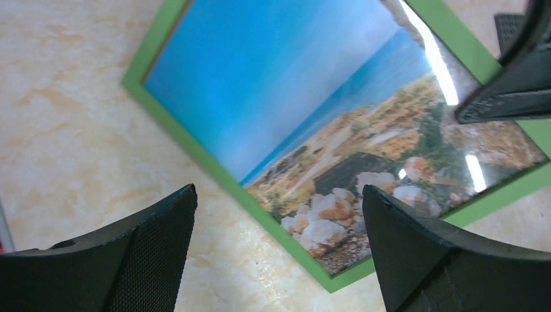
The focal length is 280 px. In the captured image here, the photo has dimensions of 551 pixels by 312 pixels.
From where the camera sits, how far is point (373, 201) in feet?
0.43

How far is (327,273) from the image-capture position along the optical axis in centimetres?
41.4

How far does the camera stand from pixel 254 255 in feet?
1.38

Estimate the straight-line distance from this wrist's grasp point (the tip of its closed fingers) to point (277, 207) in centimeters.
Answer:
25.8

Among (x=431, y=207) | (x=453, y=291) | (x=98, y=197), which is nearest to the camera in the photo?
(x=453, y=291)

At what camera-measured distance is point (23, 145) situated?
0.38 meters

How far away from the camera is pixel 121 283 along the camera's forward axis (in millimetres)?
77

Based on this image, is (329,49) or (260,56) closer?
(329,49)

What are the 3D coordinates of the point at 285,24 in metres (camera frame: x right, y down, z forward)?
(0.006, -0.147, 0.313)

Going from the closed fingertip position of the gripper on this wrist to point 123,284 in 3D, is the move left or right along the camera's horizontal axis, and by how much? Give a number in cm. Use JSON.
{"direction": "left", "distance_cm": 4.4}

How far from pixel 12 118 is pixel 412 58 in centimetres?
51.3

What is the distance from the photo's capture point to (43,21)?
0.40 metres

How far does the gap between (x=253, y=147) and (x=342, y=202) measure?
0.14 meters

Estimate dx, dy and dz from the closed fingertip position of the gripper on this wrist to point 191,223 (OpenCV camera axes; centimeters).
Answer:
(-4.4, 1.4, -1.1)

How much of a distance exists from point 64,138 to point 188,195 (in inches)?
14.52

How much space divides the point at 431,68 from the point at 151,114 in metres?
0.36

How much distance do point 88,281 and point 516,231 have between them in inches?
26.45

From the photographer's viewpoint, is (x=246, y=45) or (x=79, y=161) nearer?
(x=246, y=45)

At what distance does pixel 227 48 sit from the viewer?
0.34 m

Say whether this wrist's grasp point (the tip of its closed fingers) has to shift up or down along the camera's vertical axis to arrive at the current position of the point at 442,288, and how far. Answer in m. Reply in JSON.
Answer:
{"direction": "down", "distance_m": 0.017}

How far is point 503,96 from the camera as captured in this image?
25.9 cm

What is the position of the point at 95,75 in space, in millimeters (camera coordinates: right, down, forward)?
(-272, -119, 408)

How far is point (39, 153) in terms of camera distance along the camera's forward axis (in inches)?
15.03

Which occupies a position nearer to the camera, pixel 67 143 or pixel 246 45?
pixel 246 45

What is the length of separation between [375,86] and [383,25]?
0.202ft

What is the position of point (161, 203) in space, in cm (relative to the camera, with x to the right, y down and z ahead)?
(-4.9, 1.9, 11.5)

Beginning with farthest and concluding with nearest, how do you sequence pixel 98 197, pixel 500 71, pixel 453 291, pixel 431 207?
pixel 98 197 → pixel 431 207 → pixel 500 71 → pixel 453 291
